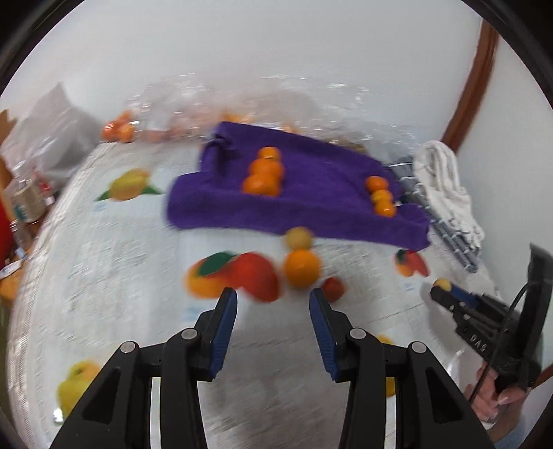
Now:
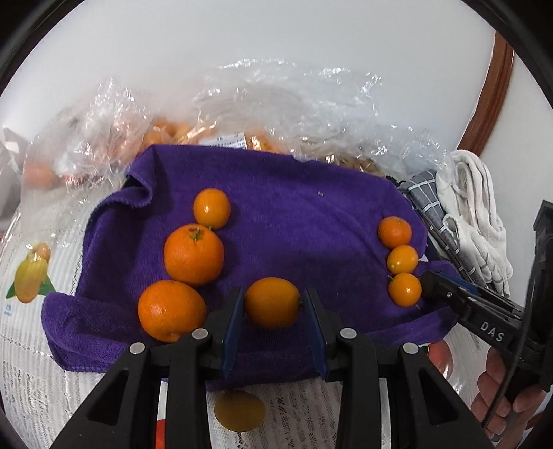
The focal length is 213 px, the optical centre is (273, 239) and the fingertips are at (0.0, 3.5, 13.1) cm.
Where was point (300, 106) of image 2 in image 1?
[314, 108]
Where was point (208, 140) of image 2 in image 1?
[257, 124]
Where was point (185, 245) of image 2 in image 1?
[266, 163]
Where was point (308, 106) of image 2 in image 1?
[320, 108]
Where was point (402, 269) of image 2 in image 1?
[381, 200]
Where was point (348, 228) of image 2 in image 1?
[346, 180]
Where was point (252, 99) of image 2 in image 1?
[283, 101]
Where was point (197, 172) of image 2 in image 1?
[254, 141]
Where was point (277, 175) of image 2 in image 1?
[301, 148]
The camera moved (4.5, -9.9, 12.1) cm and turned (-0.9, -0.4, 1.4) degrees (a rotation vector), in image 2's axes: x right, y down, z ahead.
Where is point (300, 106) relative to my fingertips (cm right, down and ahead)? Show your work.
In image 1: (314, 108)
Lens distortion: too large to triangulate
Depth by eye ≈ 26.2 cm
Right of the camera ≈ 4.0 cm
Down from the camera ≈ -19.2 cm
Offset = (right, down, depth) − fingertips = (4.0, -19.2, 26.2) − (0.0, 3.5, 13.1) = (4.0, -22.7, 13.1) cm
Between the fingers? no
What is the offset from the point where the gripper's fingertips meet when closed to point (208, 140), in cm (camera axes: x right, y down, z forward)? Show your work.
In image 1: (257, 124)
Lens distortion: too large to triangulate
Depth by eye ≈ 22.3 cm
Right of the camera ≈ -7.6 cm
Down from the camera ≈ -11.7 cm
Offset = (right, down, depth) − fingertips = (-7.6, -11.7, 22.3) − (0.0, 3.5, 13.1) = (-7.6, -15.2, 9.2) cm
Between the fingers? no
